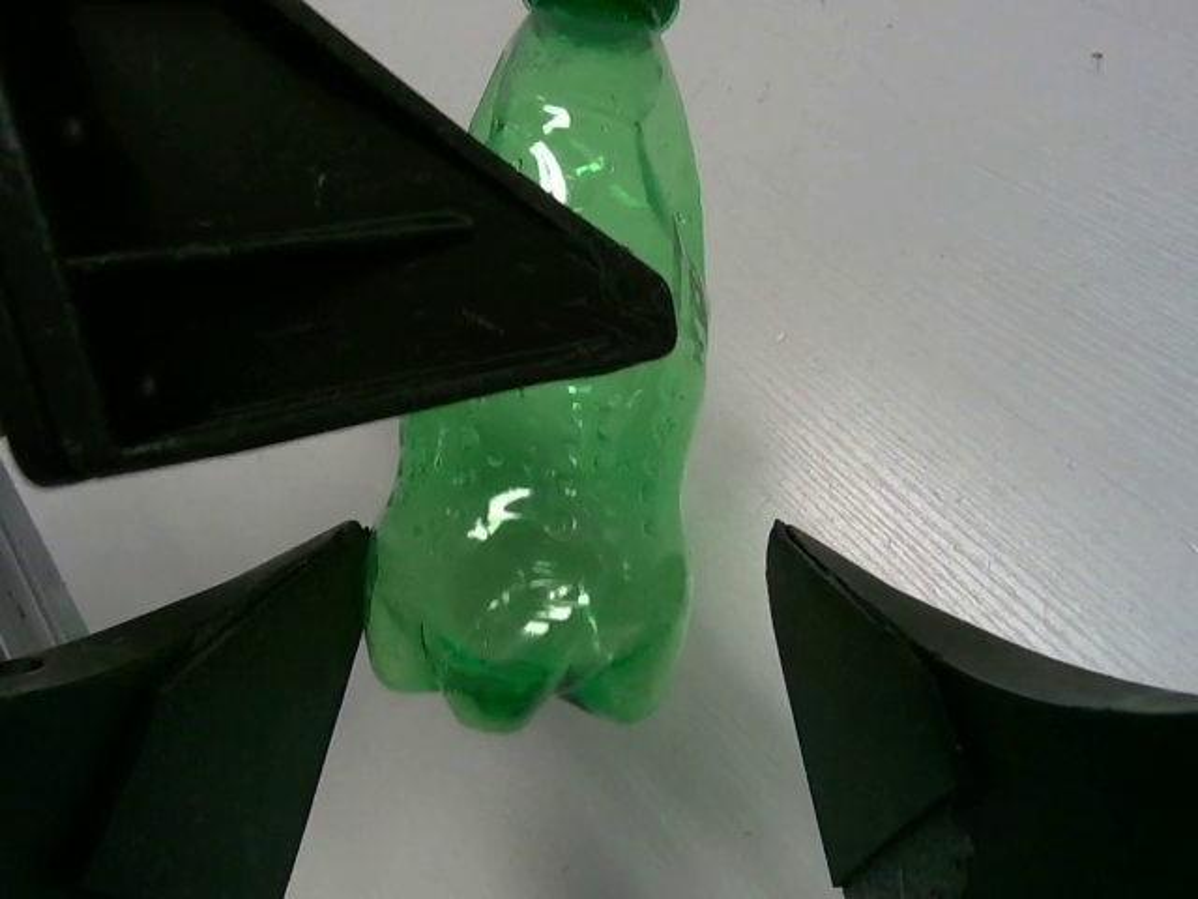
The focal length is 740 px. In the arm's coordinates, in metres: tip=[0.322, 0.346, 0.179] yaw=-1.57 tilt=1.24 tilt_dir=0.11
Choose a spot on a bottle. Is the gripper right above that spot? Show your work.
Bottle: pixel (530, 581)
Where the gripper would land: (568, 542)
Offset right in the image: about 0.006 m (as if seen from straight overhead; perspective puts the point's pixel left of the landing spot)
Offset up in the image: about -0.014 m
Image right, in the arm's axes = (cos(yaw), sin(yaw)) = (cos(-1.57), sin(-1.57)) = (0.001, -1.000)
Image up, in the arm's axes = (-sin(yaw), cos(yaw)) = (1.000, 0.001)
Move = offset right * image right + offset up * image up = 0.006 * (0.001, -1.000) + (-0.014) * (1.000, 0.001) = (-0.014, -0.006) m
Goal = tip + move = (0.322, 0.346) + (-0.014, -0.006) = (0.308, 0.340) m
Distance to move = sqrt((-0.014)^2 + (-0.006)^2) = 0.015 m
Lined up (within 0.02 m)? 0.015 < 0.02, so yes
